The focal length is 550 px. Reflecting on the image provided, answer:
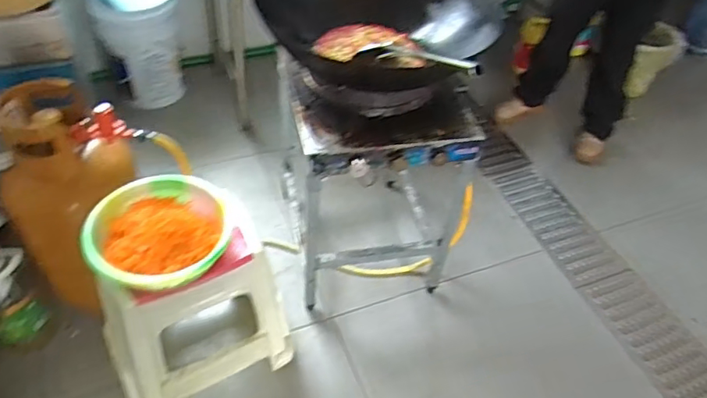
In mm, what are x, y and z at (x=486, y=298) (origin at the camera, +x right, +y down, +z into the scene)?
(438, 328, 1809)

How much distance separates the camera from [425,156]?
4.318 ft

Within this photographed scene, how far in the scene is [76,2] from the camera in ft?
6.579

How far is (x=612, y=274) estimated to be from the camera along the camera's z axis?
183.7 cm

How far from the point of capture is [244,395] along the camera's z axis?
150.2 cm

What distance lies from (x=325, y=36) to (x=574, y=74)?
4.785 ft

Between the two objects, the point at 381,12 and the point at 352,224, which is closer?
the point at 381,12

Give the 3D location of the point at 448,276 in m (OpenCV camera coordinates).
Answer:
(0.307, 0.252, 1.782)

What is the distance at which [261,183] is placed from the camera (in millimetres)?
2092

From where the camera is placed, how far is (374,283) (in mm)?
1787

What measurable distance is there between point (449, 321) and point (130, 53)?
1551mm

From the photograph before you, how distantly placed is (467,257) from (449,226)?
28.5cm

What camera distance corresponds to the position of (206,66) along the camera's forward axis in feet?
8.460

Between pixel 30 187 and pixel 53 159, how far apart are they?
0.096m

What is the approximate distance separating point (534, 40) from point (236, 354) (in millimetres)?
1898

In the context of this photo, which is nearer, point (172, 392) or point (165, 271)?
point (165, 271)

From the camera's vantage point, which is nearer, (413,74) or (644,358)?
(413,74)

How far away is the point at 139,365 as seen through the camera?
1263mm

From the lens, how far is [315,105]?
139.9 cm

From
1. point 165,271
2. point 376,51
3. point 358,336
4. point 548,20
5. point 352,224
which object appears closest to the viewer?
point 165,271

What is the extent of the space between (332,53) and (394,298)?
0.817 meters

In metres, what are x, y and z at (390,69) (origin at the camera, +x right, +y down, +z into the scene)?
(0.092, -0.320, 1.360)

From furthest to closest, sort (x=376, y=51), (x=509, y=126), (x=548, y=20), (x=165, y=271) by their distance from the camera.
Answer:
(x=509, y=126) → (x=548, y=20) → (x=376, y=51) → (x=165, y=271)
